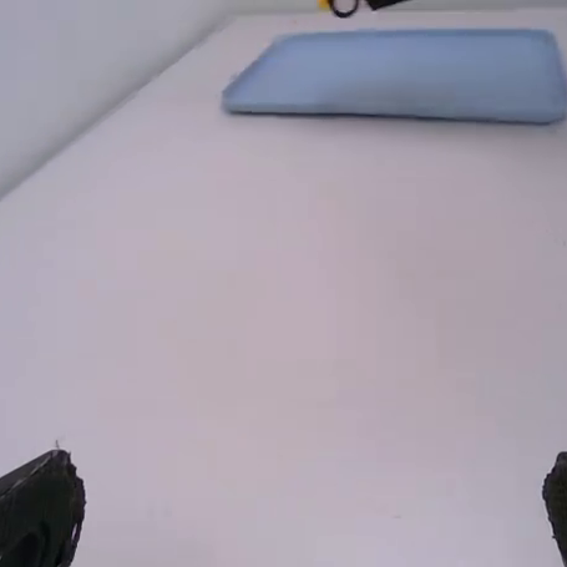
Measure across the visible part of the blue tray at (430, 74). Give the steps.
Physical size ≈ 38.5 cm
Edge pixels: (238, 76), (565, 76)
Apparent size = 565 - 238 = 327 px
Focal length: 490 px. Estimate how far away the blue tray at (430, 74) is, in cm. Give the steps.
Distance = focal length · physical size / apparent size = 490 · 38.5 / 327 = 57.7 cm
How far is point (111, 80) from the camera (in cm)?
61.6
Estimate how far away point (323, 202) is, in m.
0.40
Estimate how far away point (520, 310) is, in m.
0.30
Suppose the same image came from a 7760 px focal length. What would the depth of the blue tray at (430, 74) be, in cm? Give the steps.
Distance = focal length · physical size / apparent size = 7760 · 38.5 / 327 = 913.6 cm
